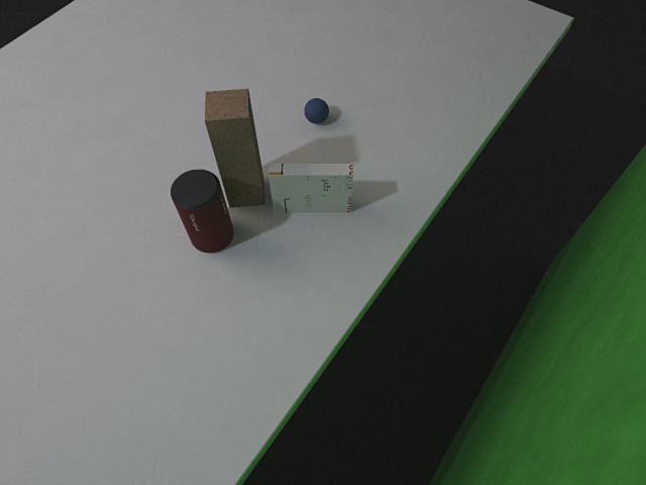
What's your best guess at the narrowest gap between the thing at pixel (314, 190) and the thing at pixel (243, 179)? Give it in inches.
0.6 inches
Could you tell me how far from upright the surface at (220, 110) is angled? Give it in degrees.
90 deg
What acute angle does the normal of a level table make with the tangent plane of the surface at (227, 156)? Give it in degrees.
0 deg
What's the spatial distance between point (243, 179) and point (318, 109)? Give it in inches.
8.0 inches
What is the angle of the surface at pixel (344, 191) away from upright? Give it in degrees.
0 deg
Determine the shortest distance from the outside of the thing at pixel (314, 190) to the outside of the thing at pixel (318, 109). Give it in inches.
6.0 inches
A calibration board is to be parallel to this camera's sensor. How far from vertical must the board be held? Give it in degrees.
59 deg
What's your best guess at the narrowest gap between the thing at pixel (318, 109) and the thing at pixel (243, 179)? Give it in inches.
5.2 inches
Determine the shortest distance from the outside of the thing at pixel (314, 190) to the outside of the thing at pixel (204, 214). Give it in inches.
2.6 inches
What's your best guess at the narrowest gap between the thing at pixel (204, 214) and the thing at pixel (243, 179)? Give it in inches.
0.8 inches
